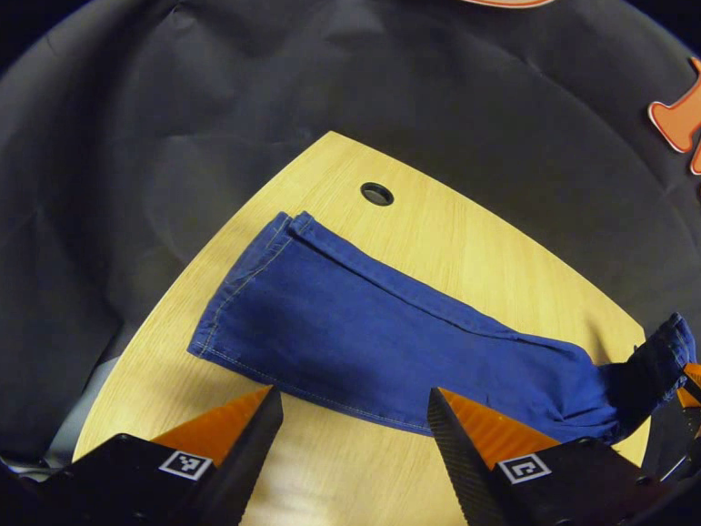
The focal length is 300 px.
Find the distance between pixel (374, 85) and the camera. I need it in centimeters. Approx. 40.0 centimeters.
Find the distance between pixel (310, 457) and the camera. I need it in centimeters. Approx. 19.3 centimeters.
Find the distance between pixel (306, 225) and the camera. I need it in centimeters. Approx. 30.8 centimeters.
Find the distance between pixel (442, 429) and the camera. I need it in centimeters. Approx. 11.2 centimeters.
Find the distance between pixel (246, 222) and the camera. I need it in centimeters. Approx. 32.3 centimeters.
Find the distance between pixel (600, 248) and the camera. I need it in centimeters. Approx. 46.2 centimeters.
